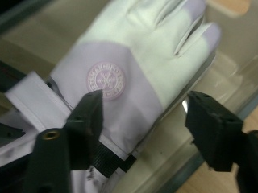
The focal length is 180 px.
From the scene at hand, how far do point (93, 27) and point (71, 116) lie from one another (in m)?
0.11

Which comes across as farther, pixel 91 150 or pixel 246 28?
pixel 246 28

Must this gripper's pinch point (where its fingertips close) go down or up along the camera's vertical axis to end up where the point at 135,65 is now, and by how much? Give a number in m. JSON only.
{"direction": "up", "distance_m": 0.031}

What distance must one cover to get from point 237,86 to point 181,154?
0.10 meters

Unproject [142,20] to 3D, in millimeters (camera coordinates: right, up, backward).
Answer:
(11, 65, -148)

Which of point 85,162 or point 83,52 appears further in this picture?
point 83,52

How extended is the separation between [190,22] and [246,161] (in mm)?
132

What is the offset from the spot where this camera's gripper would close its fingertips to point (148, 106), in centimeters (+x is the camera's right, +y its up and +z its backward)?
(0.7, -0.1, -2.4)

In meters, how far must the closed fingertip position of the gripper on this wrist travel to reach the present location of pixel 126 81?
0.03

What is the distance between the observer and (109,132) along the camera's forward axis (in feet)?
0.43

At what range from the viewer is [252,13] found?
6.22 inches

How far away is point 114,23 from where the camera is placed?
14.9 cm

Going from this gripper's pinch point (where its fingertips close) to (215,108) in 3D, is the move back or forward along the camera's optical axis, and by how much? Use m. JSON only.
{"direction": "back", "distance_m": 0.034}

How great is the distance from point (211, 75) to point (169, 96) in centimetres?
9.5

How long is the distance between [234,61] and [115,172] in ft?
0.59

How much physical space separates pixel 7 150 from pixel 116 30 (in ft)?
0.41

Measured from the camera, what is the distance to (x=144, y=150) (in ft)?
0.59

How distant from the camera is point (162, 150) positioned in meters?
0.18

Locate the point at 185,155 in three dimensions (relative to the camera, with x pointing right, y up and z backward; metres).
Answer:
(0.056, -0.059, -0.175)

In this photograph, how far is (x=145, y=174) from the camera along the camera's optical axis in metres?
0.17

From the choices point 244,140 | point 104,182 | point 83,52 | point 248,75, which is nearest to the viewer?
point 244,140

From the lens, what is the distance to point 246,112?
0.10 m

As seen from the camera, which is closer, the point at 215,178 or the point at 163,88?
the point at 163,88

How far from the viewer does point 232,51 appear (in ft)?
0.65

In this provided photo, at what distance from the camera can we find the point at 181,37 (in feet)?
0.50

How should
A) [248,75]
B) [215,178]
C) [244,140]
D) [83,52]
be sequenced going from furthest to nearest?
[248,75] > [215,178] > [83,52] > [244,140]

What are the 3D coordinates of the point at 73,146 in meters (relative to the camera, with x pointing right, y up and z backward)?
(-0.023, -0.021, -0.073)
